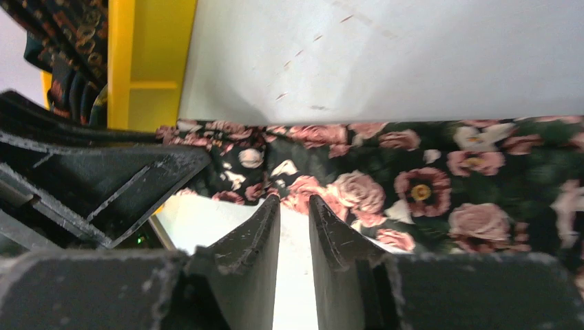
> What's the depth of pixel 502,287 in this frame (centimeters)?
That's 3.1 cm.
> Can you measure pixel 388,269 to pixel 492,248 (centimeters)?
I'd say 9.5 cm.
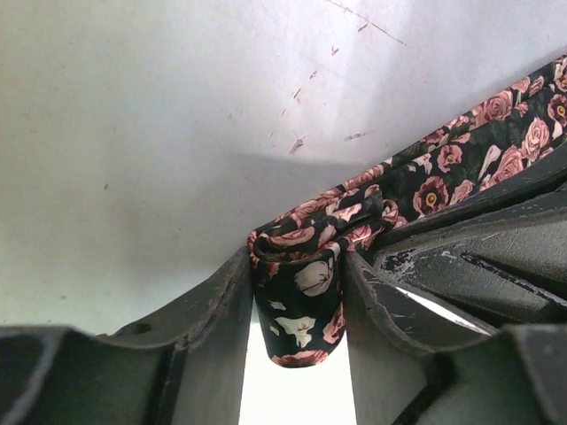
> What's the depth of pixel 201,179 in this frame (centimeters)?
That's 14.0 cm.
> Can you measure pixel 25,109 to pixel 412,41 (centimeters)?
I'd say 16.2 cm.
